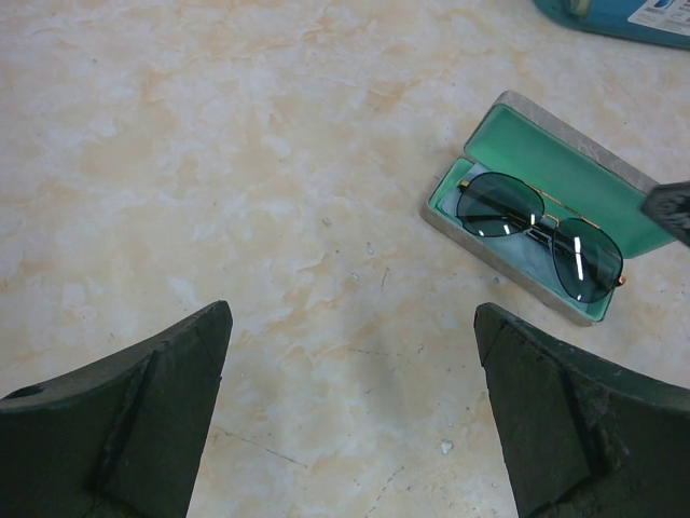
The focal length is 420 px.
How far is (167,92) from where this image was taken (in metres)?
0.33

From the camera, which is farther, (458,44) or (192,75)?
(458,44)

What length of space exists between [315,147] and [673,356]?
1.090 ft

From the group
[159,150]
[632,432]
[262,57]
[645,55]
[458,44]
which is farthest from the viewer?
[645,55]

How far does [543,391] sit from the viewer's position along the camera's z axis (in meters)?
0.10

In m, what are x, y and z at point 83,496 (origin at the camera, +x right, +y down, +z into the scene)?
(-0.046, 0.041, 0.072)

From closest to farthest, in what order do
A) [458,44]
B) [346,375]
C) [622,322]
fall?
[346,375] < [622,322] < [458,44]

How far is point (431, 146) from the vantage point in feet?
1.20

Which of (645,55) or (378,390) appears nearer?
(378,390)

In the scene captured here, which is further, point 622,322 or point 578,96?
point 578,96

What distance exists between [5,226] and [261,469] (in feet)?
0.75

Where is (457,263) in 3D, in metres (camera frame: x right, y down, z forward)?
(0.083, 0.003, 0.326)

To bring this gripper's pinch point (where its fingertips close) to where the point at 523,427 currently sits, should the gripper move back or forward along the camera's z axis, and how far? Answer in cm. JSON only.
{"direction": "back", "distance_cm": 4.1}

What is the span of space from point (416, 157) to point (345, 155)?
6.2cm

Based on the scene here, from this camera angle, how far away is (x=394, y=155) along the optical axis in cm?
35.3

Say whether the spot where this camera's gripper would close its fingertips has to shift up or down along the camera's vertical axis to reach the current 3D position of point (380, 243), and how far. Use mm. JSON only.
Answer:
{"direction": "up", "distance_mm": 32}

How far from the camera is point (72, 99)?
0.32m

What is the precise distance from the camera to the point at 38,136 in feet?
0.98

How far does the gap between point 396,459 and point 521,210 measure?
205 mm

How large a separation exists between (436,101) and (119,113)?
266 mm

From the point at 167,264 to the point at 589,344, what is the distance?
12.45 inches

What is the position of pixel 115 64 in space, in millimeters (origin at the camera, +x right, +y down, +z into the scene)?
(-189, -157, 335)

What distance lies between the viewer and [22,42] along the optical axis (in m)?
0.33

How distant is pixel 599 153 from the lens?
11.11 inches

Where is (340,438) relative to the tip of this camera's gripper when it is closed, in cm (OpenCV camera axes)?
(-0.7, 9.3, 11.5)

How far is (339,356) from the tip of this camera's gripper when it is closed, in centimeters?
14.2

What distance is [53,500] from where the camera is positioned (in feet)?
0.22
